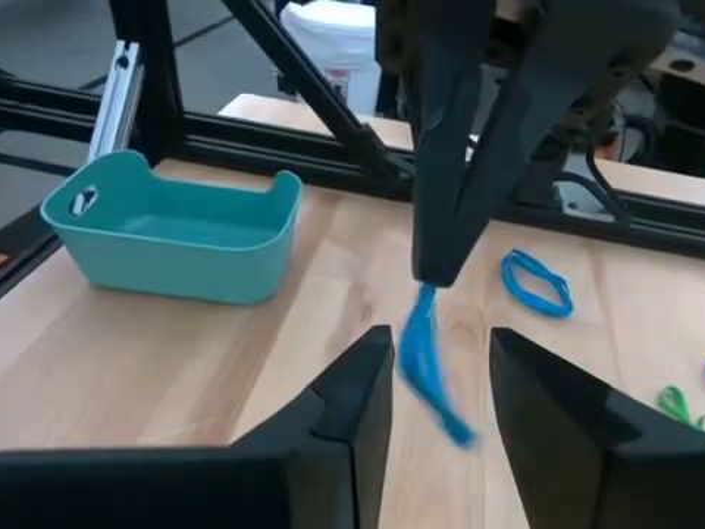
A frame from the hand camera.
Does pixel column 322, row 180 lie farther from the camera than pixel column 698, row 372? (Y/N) Y.
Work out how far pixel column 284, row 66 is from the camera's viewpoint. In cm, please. About 39.8 centimeters.
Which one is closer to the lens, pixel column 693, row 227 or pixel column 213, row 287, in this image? Pixel column 213, row 287.
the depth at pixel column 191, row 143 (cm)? About 47.7 centimeters.
